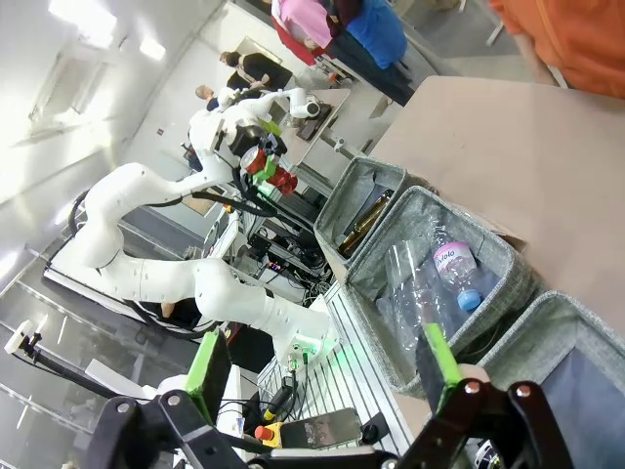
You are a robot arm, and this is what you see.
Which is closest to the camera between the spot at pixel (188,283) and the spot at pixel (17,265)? The spot at pixel (188,283).
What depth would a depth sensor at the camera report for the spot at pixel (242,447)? 61.4 centimetres.
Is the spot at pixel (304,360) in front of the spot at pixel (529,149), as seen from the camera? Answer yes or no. No.
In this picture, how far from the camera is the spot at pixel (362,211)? 88.8 centimetres.
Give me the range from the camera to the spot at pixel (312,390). 92.3 centimetres.
